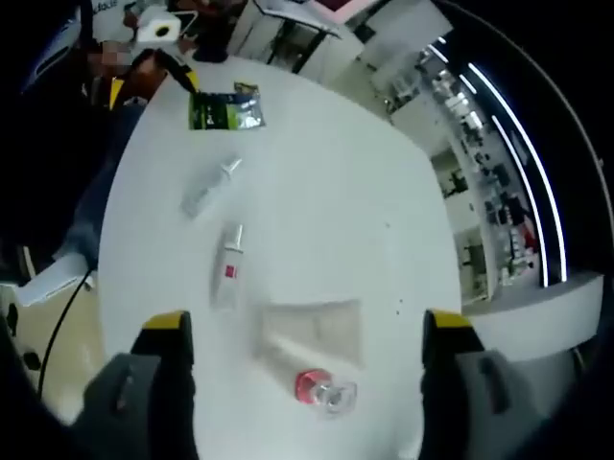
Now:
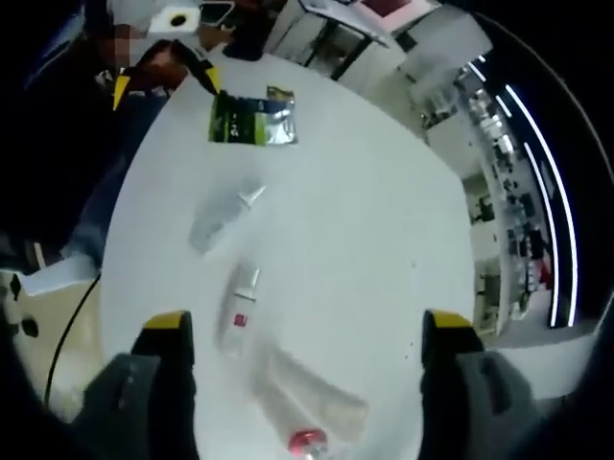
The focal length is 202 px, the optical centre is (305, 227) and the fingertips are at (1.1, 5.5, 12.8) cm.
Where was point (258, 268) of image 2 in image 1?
[242, 224]
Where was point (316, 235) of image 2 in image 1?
[290, 197]
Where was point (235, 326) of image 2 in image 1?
[227, 278]
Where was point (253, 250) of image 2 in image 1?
[236, 213]
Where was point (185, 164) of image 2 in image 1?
[171, 149]
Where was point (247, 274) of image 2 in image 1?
[232, 232]
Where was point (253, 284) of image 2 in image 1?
[239, 237]
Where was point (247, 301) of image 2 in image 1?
[235, 253]
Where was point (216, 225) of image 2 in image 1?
[203, 191]
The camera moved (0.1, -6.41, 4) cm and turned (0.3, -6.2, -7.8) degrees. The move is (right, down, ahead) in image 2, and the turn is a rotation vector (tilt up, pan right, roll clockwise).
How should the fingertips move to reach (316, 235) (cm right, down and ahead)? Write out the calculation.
In image 1: (290, 197)
Lens distortion: small
With the camera's turn undone = (290, 197) rotated by (-0.3, 6.2, 7.8) degrees = (316, 198)
Parallax in y = 198 - 235 = -37 px
Pixels from centre = 198 - 227 = -29 px
Depth = (focal length * move down - pixels from centre * move ahead) / parallax = (202 * (-6.41) - (-29) * 4) / (-37) = (-1294.82 - (-116)) / (-37) = -1178.82 / (-37) = 31.9 cm
Right of the camera = (x - centre x) * depth / focal length = (316 - 305) * 31.9 / 202 = 1.7 cm
Down from the camera = (y - centre y) * depth / focal length = (235 - 227) * 31.9 / 202 = 1.3 cm
Offset = (right, down, depth) - fingertips = (1.7, 1.3, 31.9) - (1.1, 5.5, 12.8) = (0.6, -4.2, 19.1) cm
Between the fingers? no
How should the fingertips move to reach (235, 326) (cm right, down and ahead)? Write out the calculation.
In image 1: (227, 278)
Lens distortion: too large to triangulate
Depth by eye: about 20.8 cm
Right of the camera: about -8.3 cm
Down from the camera: about 11.7 cm
Offset = (right, down, depth) - fingertips = (-8.3, 11.7, 20.8) - (1.1, 5.5, 12.8) = (-9.4, 6.2, 8.0) cm
Between the fingers? no
